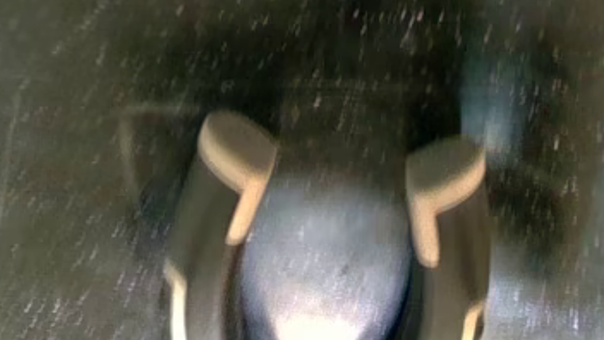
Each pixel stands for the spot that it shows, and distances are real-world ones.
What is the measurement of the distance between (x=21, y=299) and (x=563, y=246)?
0.11 meters

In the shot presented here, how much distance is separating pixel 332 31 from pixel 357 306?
0.06m

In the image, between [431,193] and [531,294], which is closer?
[431,193]

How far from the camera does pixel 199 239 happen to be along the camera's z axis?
98 mm

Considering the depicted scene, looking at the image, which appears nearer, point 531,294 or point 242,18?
point 242,18

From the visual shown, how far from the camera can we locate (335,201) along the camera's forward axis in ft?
0.34

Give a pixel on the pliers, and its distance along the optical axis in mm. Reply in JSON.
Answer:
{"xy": [194, 291], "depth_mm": 102}

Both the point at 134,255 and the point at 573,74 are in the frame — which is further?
the point at 134,255

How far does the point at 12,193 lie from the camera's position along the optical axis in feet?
0.35

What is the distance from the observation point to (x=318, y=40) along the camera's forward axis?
9.0cm

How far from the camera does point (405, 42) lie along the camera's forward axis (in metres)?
0.09

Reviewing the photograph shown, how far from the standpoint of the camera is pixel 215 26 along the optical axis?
3.54 inches

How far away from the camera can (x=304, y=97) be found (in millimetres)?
94

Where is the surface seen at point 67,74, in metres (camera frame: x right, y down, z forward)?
(-0.039, -0.016, 0.095)

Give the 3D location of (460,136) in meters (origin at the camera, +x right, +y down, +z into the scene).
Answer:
(0.027, -0.006, 0.095)

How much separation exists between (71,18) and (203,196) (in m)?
0.04

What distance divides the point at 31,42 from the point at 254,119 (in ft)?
0.12

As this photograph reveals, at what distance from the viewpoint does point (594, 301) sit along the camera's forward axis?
11.0cm
